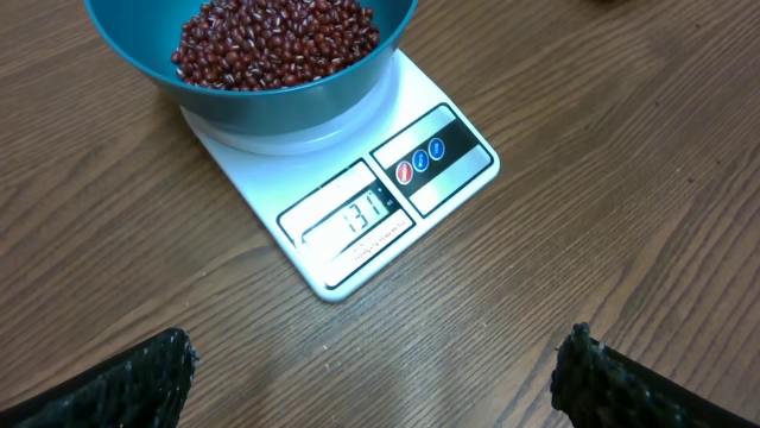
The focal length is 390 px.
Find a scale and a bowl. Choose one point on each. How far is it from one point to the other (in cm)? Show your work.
Scale: pixel (352, 183), depth ≈ 24.3 cm
Bowl: pixel (138, 24), depth ≈ 20.8 cm
Gap across the image ≈ 14.2 cm
Depth gap = 24.3 − 20.8 = 3.5 cm
Straight-line distance = √(gap across the image² + depth gap²) = √(14.2² + 3.5²) = 14.6 cm
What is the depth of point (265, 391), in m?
0.216
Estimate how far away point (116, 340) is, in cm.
22.0
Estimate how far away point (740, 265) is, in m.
0.264
